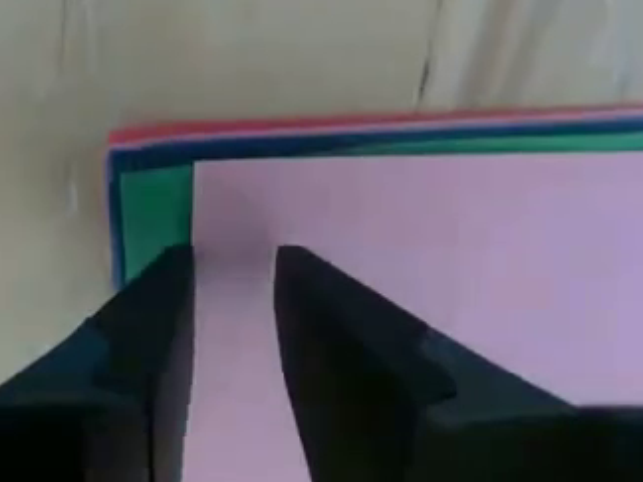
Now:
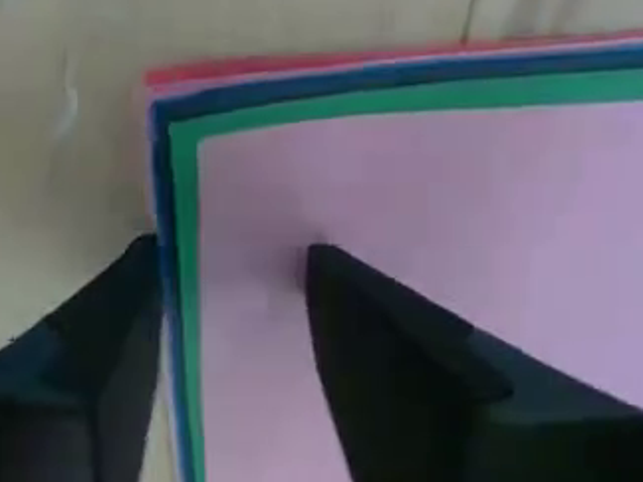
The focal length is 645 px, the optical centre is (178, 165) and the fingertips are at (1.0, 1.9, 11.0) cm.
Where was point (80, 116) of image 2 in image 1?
[79, 210]
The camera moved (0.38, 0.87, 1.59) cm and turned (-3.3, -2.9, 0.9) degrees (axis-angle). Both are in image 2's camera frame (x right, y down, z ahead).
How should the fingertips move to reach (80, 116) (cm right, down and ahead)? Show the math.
In image 1: (79, 210)
Lens distortion: small
Without the rotation = (79, 210) rotated by (3.3, 2.9, -0.9) degrees = (113, 174)
Shift in y = 174 - 116 = 58 px
Pixels from centre = 174 - 165 = 9 px
Depth = (focal length * move down - pixels from centre * move ahead) / shift = (645 * 0.87 - 9 * 1.59) / 58 = (561.15 - 14.31) / 58 = 546.84 / 58 = 9.4 cm
Right of the camera = (x - centre x) * depth / focal length = (80 - 178) * 9.4 / 645 = -1.4 cm
Down from the camera = (y - centre y) * depth / focal length = (116 - 165) * 9.4 / 645 = -0.7 cm
From the fingertips = (right, down, depth) - fingertips = (-1.4, -0.7, 9.4) - (1.0, 1.9, 11.0) = (-2.4, -2.6, -1.6) cm
Would the fingertips close on that exact spot? no
